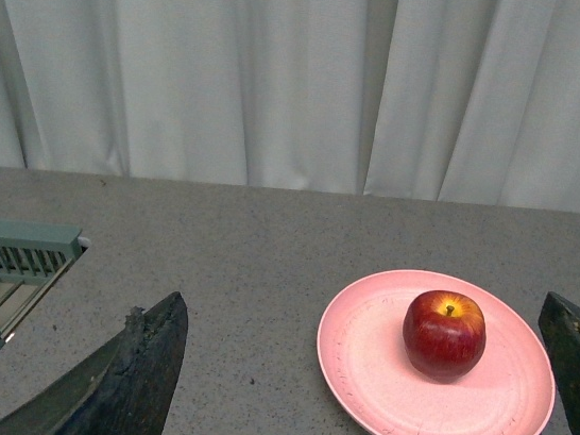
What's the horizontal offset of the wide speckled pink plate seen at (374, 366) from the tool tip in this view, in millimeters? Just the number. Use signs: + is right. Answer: 44
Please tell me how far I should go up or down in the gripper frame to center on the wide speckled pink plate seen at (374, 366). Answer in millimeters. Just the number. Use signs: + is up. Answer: -264
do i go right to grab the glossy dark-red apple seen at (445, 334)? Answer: Yes
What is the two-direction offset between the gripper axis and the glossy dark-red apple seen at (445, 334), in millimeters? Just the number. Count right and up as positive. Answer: (101, -202)
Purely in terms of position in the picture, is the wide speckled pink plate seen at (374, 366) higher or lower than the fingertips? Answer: Lower
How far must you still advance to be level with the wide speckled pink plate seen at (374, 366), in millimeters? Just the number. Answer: 219
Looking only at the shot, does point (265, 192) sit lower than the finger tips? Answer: No
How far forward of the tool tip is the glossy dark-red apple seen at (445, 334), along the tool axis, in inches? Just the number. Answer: 8
